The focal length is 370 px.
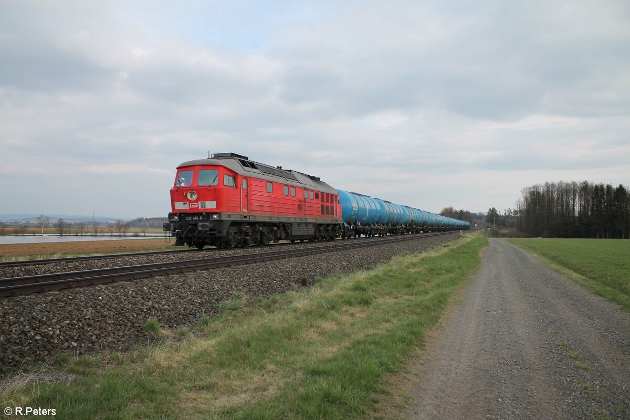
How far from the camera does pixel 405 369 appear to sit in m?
4.99

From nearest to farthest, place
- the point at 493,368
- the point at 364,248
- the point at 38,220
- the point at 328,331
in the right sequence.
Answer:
the point at 493,368 → the point at 328,331 → the point at 364,248 → the point at 38,220

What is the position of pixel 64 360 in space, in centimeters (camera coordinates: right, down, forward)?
(-357, 214, 523)

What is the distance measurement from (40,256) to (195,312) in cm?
1502

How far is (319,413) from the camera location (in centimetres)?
360

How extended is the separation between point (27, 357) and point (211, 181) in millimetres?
11963

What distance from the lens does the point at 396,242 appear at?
30766 millimetres

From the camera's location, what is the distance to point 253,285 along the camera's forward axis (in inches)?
425

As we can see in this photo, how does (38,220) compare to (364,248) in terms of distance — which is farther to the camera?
(38,220)

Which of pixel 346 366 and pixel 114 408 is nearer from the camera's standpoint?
pixel 114 408

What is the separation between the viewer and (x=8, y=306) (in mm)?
6020

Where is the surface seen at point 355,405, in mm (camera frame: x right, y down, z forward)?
(419, 2010, 3781)

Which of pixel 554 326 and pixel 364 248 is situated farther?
pixel 364 248

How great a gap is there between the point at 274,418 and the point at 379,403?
1190 mm

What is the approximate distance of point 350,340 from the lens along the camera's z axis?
6172 millimetres

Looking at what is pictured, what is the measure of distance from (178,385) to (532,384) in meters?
4.34

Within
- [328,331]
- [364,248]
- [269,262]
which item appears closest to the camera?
[328,331]

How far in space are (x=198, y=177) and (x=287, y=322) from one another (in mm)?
11496

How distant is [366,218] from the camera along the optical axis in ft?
120

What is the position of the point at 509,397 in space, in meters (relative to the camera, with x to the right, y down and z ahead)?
(2.23, 2.15, 4.20)

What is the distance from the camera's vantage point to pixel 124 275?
9.02 m

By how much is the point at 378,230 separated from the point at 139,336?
37623 mm

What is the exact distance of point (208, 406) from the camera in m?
3.83
